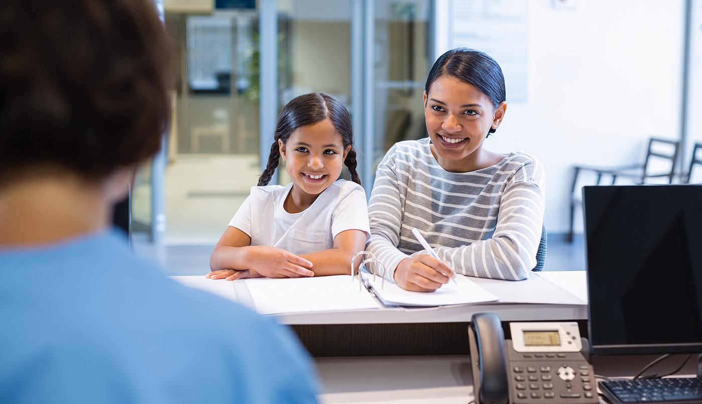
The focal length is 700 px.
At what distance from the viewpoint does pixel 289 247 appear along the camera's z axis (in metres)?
1.93

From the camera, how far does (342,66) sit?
19.5 feet

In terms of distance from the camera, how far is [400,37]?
5965mm

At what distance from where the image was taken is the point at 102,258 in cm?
46

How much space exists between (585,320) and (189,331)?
4.00 ft

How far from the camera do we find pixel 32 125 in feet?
1.43

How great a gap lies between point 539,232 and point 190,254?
169 inches

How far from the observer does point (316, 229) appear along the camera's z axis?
193cm

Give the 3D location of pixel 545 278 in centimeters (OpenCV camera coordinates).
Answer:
(46, 18, 166)

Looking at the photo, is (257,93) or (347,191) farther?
(257,93)

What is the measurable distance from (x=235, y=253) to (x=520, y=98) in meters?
4.64

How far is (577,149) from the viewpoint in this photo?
6094 millimetres

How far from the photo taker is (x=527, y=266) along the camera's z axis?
5.36 ft

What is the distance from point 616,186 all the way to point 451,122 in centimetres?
57

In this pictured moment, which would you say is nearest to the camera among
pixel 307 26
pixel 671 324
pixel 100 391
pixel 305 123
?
pixel 100 391

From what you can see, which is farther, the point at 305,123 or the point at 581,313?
the point at 305,123

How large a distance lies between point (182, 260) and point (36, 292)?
5071mm

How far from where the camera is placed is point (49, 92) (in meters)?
0.43

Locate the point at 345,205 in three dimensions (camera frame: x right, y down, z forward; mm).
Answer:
(-16, 9, 1905)

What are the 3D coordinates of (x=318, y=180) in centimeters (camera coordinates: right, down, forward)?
(-9, -6, 189)

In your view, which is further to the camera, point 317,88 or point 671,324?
point 317,88

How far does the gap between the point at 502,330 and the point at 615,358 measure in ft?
1.47

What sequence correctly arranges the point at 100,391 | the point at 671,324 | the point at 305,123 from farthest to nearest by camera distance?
the point at 305,123, the point at 671,324, the point at 100,391
